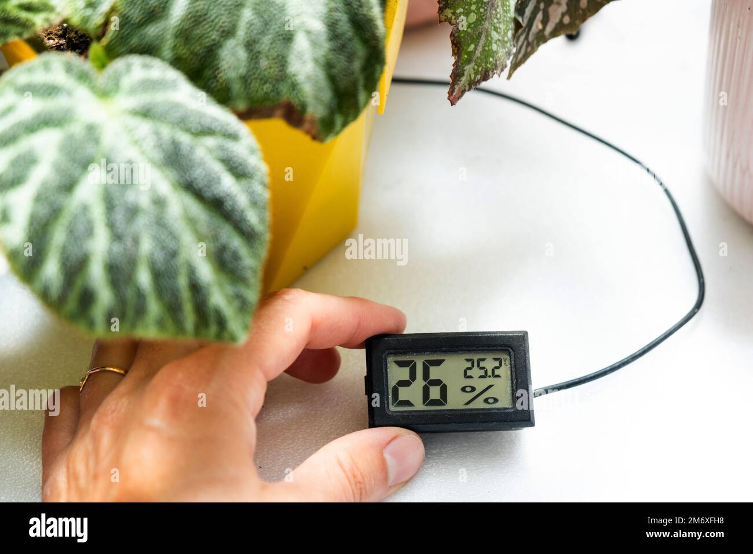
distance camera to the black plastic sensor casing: 0.304 metres.
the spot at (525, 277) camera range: 0.356 metres.
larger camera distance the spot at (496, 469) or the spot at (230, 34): The spot at (496, 469).
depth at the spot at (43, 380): 0.330 metres.
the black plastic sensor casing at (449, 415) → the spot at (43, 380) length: 0.126 metres.
